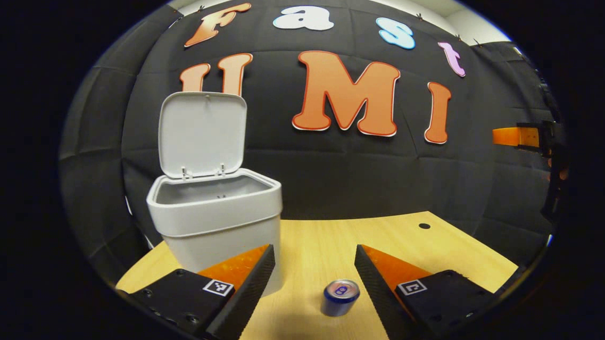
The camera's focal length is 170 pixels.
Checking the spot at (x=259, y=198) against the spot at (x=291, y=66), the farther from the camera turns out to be the spot at (x=291, y=66).
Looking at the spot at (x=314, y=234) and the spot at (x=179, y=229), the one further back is the spot at (x=314, y=234).
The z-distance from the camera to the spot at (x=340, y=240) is 530 mm.
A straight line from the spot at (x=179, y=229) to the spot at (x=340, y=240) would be 507 mm long.
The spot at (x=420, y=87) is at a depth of 455 mm.
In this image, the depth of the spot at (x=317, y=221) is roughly 663 mm.
